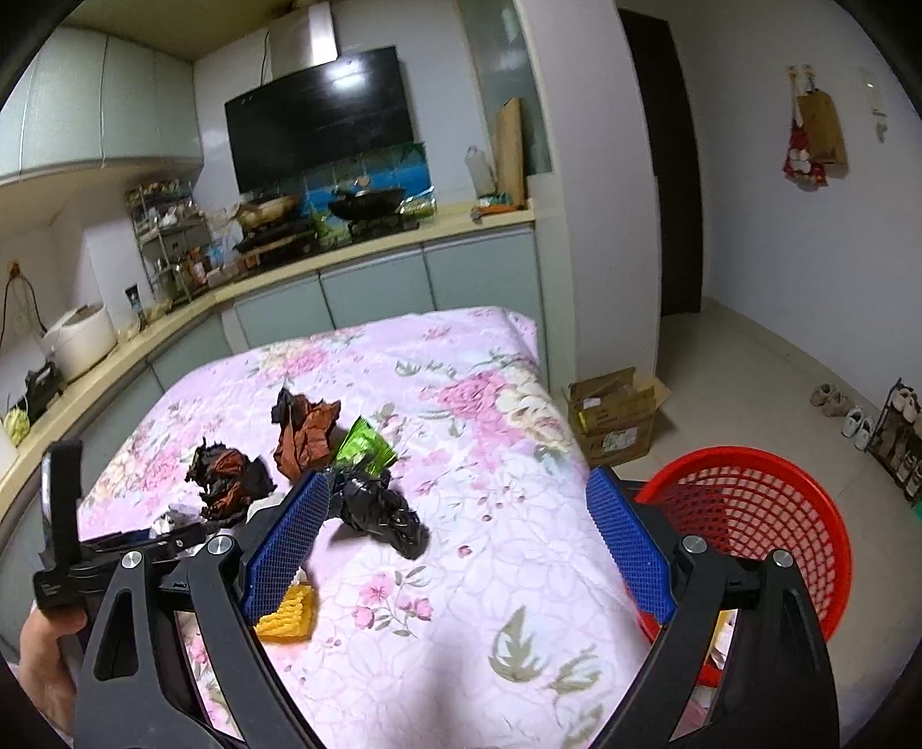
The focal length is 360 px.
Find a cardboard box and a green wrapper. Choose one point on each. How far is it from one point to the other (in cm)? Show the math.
Cardboard box: at (617, 415), depth ≈ 98.2 cm
Green wrapper: at (366, 447), depth ≈ 28.1 cm
Gap across the image ≈ 55.4 cm
Depth gap = 98.2 - 28.1 = 70.1 cm
Total distance = √(gap across the image² + depth gap²) = √(55.4² + 70.1²) = 89.3 cm
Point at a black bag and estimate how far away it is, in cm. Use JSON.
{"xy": [375, 507], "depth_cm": 20.8}
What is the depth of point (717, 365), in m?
1.408
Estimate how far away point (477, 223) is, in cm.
107.6
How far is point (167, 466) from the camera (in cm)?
33.0
